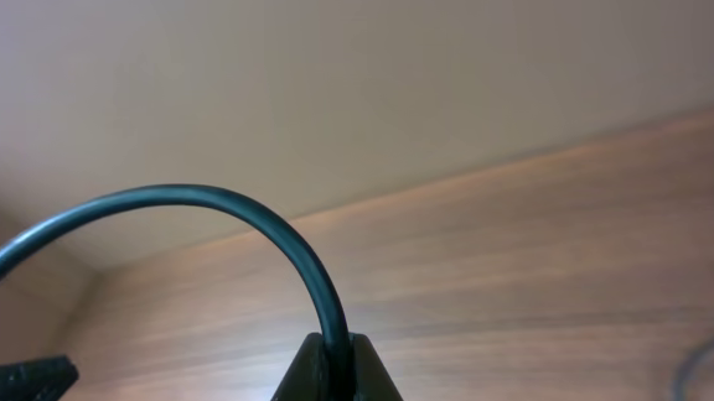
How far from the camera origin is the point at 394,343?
0.44 metres

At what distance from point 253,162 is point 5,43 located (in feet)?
1.11

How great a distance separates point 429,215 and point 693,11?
1.081ft

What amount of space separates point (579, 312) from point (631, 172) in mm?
175

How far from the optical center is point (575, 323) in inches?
14.68

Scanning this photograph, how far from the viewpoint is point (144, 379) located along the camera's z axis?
1.980ft

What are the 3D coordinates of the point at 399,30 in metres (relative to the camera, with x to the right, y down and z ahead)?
(0.044, -0.179, 0.427)

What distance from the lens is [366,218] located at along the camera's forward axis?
0.60 metres

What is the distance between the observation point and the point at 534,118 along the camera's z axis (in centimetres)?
49.0

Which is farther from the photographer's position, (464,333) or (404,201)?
(404,201)

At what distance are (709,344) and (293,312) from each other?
0.43 m

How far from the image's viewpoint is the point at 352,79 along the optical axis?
0.48 metres

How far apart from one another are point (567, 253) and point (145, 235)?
73.8 centimetres

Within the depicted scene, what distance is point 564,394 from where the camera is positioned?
1.117 ft

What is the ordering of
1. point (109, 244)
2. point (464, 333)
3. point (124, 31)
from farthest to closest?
point (109, 244)
point (124, 31)
point (464, 333)

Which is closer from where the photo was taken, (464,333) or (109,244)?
(464,333)

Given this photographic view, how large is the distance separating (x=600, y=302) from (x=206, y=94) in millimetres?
498

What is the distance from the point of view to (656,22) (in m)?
0.40

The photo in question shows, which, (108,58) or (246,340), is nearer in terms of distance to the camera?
(108,58)

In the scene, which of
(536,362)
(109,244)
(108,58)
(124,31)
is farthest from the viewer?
(109,244)

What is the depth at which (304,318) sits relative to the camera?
53.0cm

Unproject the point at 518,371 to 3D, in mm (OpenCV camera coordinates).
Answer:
(147, 156, 368)

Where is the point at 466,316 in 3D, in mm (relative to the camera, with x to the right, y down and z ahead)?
(115, 122, 426)
